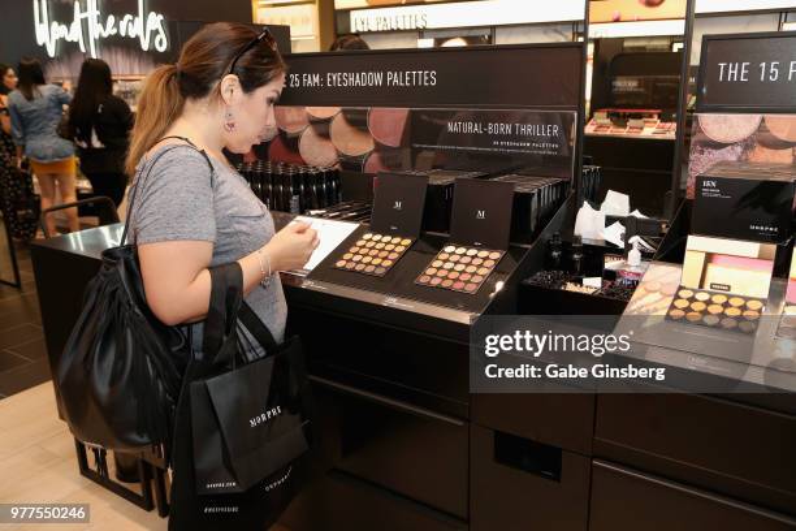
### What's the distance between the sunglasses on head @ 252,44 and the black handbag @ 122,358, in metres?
0.6

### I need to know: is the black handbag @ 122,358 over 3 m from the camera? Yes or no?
No

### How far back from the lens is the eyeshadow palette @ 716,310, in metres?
1.9

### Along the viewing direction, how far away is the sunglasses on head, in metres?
1.9

